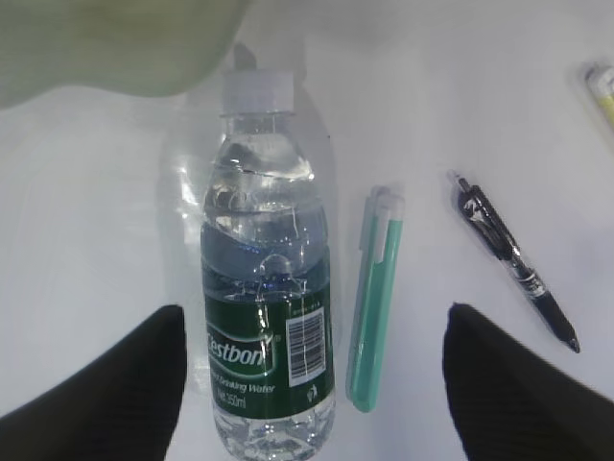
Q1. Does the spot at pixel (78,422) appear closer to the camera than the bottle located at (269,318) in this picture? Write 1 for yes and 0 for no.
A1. 1

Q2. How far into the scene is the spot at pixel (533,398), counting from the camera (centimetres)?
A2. 7.8 cm

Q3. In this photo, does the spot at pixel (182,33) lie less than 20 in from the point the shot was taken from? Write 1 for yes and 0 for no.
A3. 1

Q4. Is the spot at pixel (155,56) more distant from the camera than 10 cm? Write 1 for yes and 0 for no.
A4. 1

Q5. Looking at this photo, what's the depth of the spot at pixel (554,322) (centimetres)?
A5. 29.6 cm

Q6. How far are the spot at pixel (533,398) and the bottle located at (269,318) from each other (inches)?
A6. 5.2 in

